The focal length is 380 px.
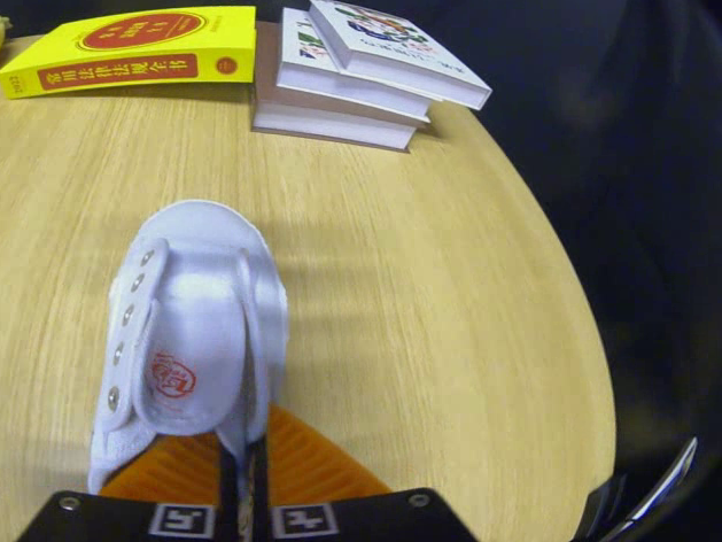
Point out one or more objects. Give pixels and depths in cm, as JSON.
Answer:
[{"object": "white shoe", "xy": [192, 331], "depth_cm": 12.4}, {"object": "yellow book", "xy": [139, 49], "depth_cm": 22.2}]

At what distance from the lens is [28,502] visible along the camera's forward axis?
0.281ft

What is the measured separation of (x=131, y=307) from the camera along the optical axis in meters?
0.118

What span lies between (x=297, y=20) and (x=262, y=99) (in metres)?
0.196

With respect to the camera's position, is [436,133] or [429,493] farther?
[436,133]

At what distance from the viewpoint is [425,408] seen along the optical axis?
8.08 inches

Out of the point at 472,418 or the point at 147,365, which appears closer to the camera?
the point at 147,365

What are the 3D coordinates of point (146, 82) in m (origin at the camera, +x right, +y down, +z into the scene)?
(-0.175, -0.194, 0.251)

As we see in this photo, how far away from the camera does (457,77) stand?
302mm

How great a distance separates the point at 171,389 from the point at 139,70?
303 mm

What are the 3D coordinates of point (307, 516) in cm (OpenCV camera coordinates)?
(-0.6, 6.4, 6.9)

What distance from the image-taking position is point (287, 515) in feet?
0.224

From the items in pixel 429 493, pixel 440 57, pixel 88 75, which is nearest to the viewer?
pixel 429 493

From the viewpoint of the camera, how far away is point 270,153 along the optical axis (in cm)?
28.8

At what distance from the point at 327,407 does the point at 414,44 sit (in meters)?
0.388

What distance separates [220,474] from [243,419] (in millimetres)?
33

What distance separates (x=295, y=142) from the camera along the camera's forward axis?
1.018 feet

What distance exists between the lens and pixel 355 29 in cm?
30.1
